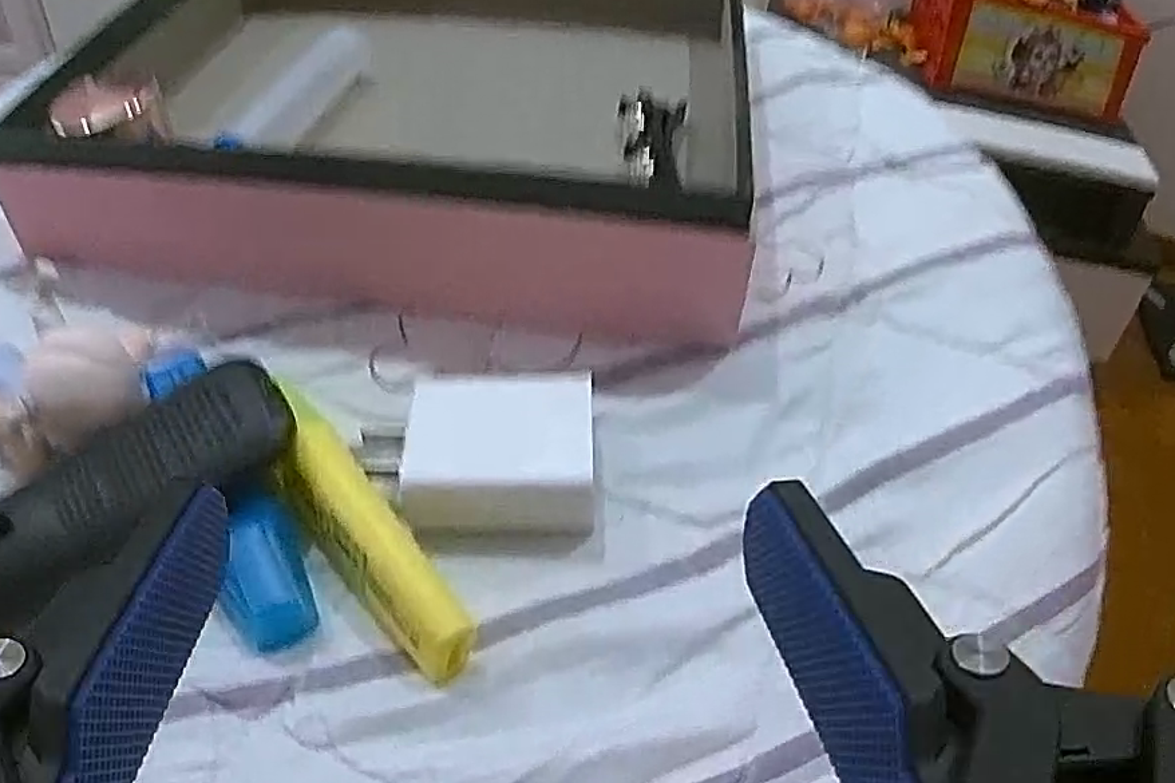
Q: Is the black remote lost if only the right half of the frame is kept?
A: yes
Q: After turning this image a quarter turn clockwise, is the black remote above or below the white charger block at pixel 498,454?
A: above
